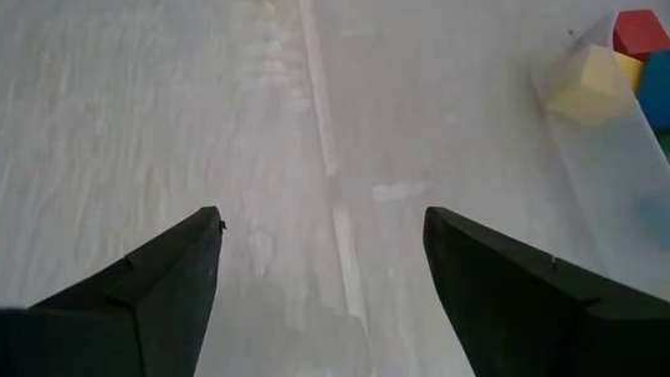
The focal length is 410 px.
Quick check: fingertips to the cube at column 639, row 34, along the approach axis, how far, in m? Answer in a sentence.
Counting only the direction the gripper points, the cube at column 639, row 34 is ahead of the jaw tips by 0.148m.
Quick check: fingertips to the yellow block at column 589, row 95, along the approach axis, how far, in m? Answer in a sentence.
Counting only the direction the gripper points, the yellow block at column 589, row 95 is ahead of the jaw tips by 0.125m.
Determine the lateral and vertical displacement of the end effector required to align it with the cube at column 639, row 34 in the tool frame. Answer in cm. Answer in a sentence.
Aligning the claw with the cube at column 639, row 34 in the gripper frame takes 19.6cm right and 4.4cm up.
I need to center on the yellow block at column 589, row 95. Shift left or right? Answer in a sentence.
Relative to the gripper, the yellow block at column 589, row 95 is on the right.
